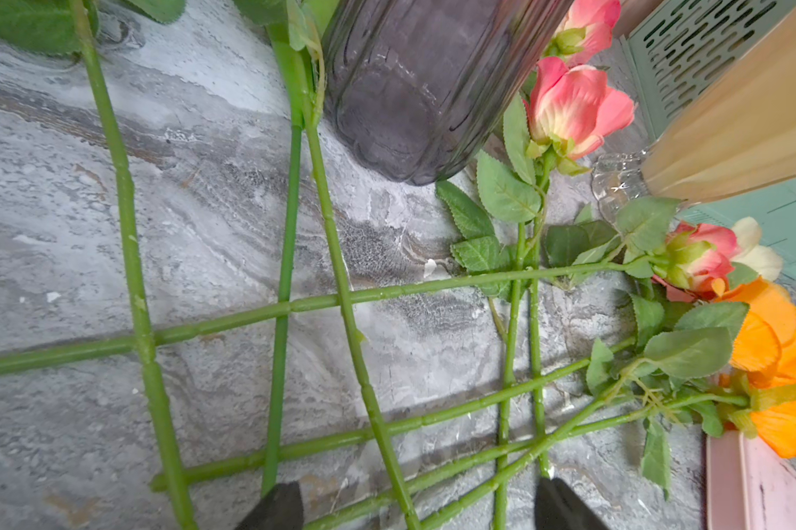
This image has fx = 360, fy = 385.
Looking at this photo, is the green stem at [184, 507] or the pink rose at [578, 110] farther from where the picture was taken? the pink rose
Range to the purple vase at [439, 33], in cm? 14.5 centimetres
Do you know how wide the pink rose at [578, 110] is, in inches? 2.7 inches
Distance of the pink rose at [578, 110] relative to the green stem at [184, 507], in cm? 27.7 centimetres
